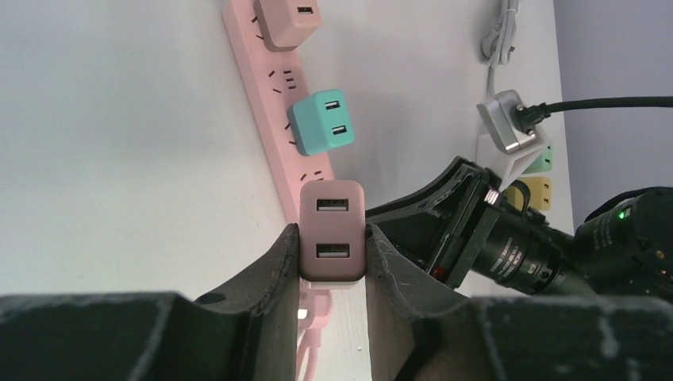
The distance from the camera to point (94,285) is 21.6 cm.
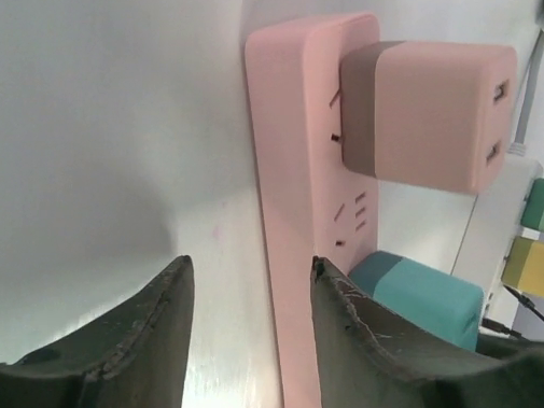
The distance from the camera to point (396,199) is 26.8 cm.
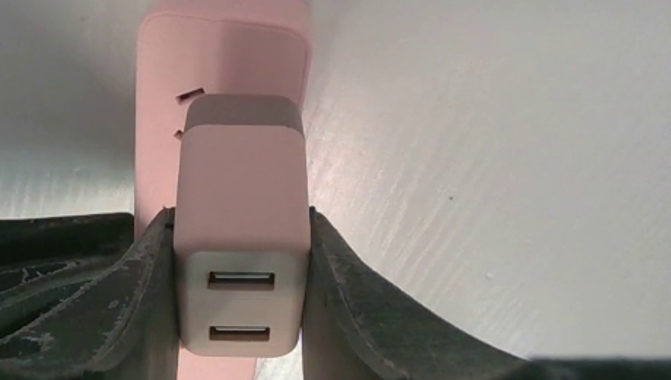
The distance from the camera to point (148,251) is 11.0 cm.
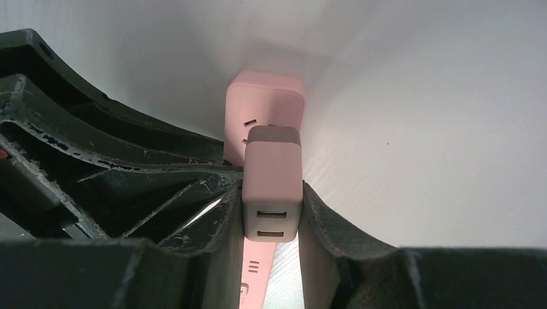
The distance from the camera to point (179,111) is 18.7 cm.
